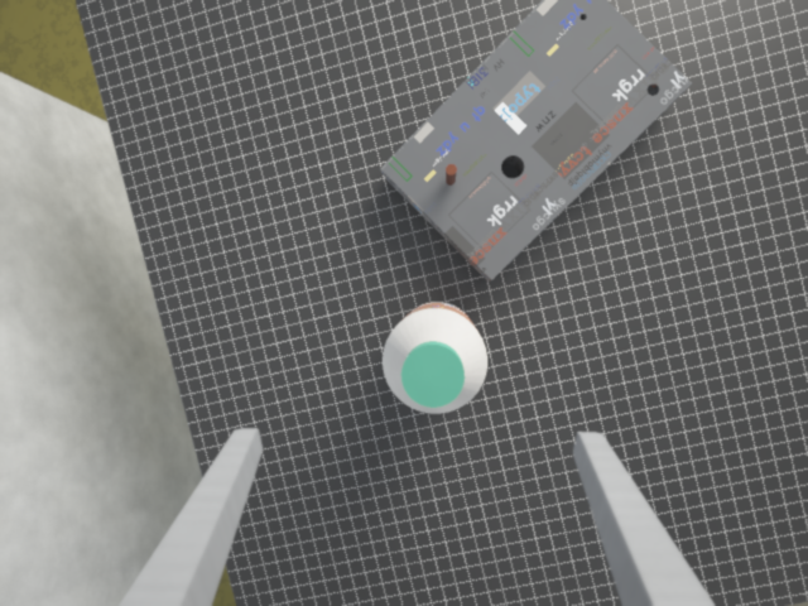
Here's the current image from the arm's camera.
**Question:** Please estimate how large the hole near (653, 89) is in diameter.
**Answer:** 8 mm.

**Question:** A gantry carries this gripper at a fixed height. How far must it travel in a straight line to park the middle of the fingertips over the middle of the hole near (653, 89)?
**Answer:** 211 mm.

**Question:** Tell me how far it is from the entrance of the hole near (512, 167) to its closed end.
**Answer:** 27 mm.

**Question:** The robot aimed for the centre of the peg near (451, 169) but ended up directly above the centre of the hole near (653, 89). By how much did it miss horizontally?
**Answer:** 139 mm.

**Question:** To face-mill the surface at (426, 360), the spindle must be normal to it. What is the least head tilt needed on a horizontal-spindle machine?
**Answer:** 90°.

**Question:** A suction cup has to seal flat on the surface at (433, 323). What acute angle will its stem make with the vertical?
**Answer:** 59°.

